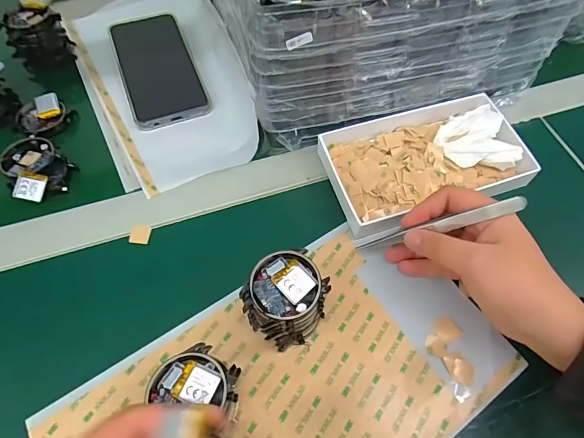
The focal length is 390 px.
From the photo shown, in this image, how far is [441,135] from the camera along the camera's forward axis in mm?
355

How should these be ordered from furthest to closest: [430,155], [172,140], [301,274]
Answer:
[172,140] > [430,155] > [301,274]

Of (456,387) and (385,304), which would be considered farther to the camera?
(385,304)

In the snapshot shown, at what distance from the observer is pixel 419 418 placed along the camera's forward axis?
0.839 feet

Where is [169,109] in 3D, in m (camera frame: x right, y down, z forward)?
(-0.125, -0.113, 0.411)

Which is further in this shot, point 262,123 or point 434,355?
point 262,123

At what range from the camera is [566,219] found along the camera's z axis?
378 mm

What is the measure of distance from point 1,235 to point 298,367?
0.281m

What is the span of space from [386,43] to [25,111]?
1.171 ft

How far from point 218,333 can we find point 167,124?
0.736 feet

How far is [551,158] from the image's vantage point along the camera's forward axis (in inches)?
14.97

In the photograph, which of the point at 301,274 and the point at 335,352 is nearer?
the point at 301,274

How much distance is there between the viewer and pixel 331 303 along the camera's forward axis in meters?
0.299

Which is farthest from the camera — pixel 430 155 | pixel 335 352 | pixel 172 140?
pixel 172 140

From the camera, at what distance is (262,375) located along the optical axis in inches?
10.84

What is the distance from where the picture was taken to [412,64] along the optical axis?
13.03 inches

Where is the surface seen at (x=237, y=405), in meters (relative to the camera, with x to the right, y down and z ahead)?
(-0.036, 0.125, 0.265)

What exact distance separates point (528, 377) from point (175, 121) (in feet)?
1.256

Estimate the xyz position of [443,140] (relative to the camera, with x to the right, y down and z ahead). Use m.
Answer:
(0.143, -0.074, 0.356)

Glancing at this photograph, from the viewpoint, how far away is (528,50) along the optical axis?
1.189 feet

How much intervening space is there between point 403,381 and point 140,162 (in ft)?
0.985

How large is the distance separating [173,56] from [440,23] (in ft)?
0.946

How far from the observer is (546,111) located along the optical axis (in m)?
0.566
